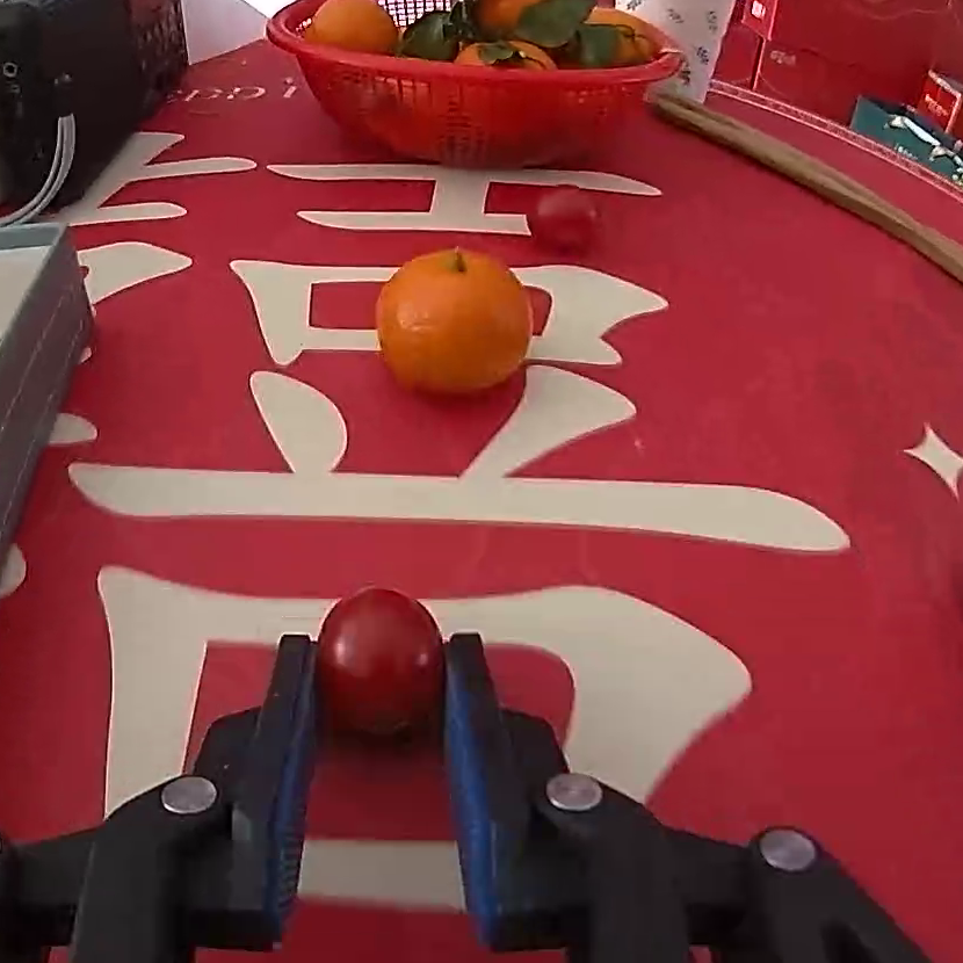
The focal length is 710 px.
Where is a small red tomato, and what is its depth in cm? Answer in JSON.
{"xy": [377, 644], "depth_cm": 11.0}
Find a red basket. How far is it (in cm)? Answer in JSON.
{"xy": [428, 110], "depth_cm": 22.2}
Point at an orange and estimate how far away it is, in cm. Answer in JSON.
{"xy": [454, 319], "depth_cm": 15.3}
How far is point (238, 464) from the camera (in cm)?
16.2
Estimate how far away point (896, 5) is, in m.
0.838
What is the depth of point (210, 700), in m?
0.126
